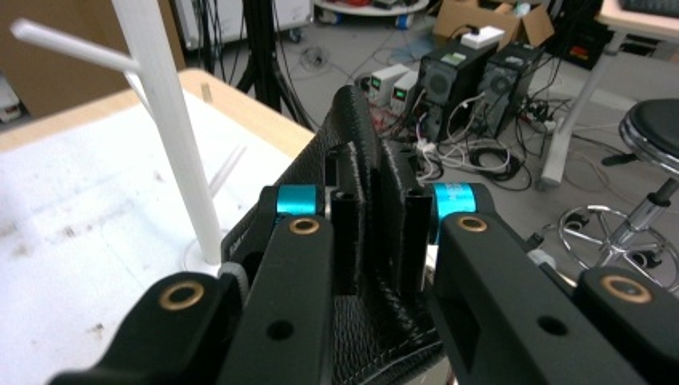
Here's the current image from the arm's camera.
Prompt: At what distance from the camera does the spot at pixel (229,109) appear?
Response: 514 mm.

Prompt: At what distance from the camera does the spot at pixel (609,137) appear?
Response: 1615 mm.

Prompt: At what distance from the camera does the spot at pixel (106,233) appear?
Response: 333 mm.

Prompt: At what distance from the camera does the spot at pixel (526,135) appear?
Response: 1607 mm.

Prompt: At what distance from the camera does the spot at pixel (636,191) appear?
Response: 1349 mm.

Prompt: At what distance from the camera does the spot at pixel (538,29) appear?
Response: 2072 mm.

